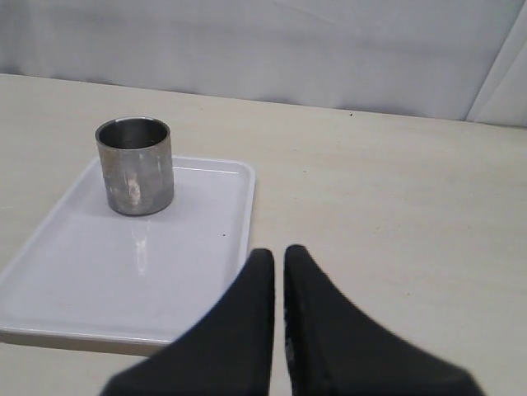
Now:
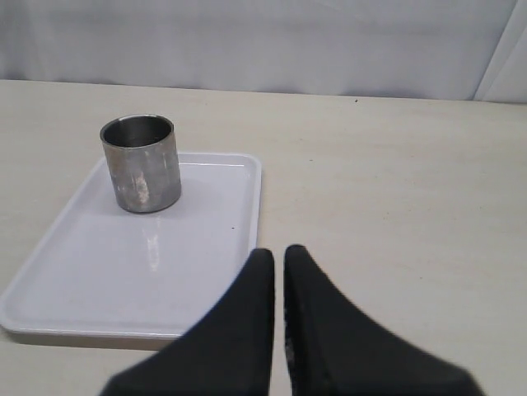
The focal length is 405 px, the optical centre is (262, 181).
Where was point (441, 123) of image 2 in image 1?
[434, 141]
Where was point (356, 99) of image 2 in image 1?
[351, 113]
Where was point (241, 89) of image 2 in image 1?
[238, 97]
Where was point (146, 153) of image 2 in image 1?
[141, 155]
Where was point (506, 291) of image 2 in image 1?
[491, 311]
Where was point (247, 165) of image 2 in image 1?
[241, 173]
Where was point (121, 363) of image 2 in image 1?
[106, 366]
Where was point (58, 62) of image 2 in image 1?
[56, 59]
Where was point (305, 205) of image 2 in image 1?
[296, 215]
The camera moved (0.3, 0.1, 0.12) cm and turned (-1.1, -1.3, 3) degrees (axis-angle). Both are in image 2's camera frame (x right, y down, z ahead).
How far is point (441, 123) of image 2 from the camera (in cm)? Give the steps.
Match in image 1: (434, 141)
Lens distortion: small
Corrected for the turn = (434, 141) rotated by (1.1, 1.3, -3) degrees = (443, 123)
Parallax in x = 443 − 441 = 2 px, too small to triangulate
Depth ≈ 64.2 cm
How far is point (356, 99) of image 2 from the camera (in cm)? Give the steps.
Match in image 1: (351, 113)
Lens distortion: small
Corrected for the turn = (351, 113) rotated by (1.1, 1.3, -3) degrees = (357, 100)
Parallax in x = 357 − 356 = 1 px, too small to triangulate
Depth ≈ 71.1 cm
